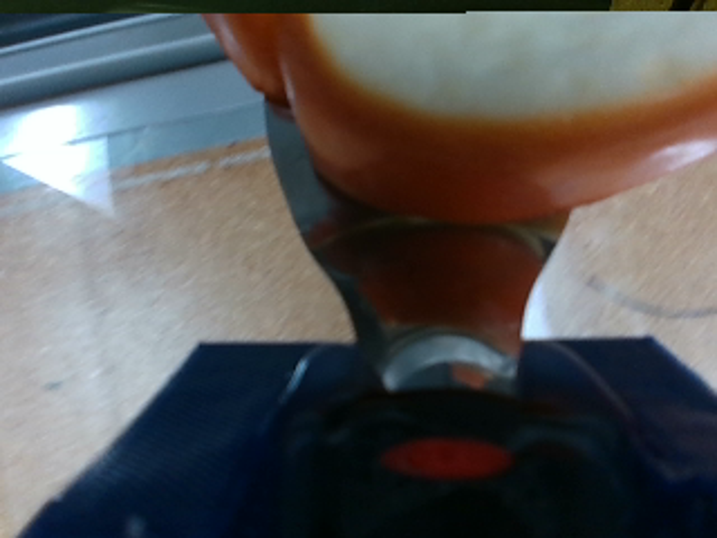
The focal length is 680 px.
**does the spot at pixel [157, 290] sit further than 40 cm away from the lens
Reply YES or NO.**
NO

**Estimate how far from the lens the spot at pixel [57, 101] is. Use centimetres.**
I'd estimate 20.2 cm.

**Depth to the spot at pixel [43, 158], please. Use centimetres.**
20.6 cm from the camera.

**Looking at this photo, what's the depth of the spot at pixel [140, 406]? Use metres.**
Its depth is about 0.271 m.

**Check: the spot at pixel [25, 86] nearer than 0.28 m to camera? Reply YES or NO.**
YES

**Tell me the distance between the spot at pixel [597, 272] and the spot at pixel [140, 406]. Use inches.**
They're about 7.5 in apart.

